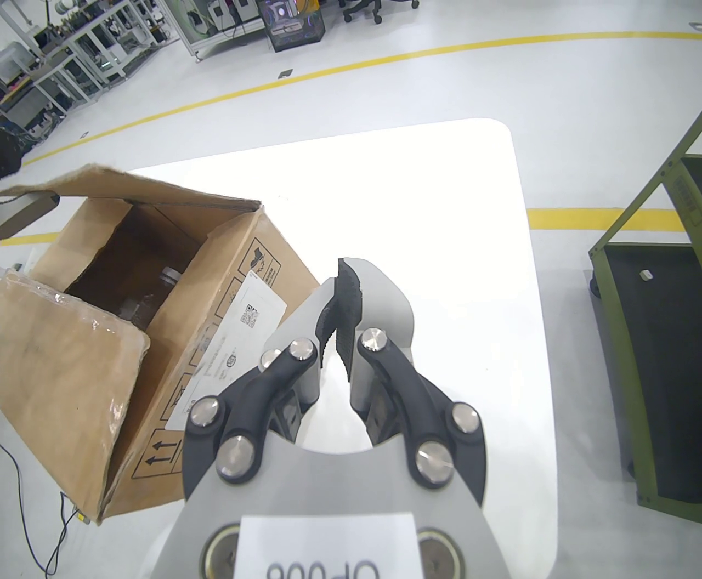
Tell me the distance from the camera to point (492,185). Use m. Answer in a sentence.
Seen from the camera, point (492,185) lies at a depth of 0.357m.
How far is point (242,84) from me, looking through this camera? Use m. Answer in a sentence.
The camera's distance to point (242,84) comes out to 2.173m.
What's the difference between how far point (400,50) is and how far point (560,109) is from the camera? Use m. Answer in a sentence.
Relative to the camera, point (400,50) is deeper than point (560,109) by 0.609m.
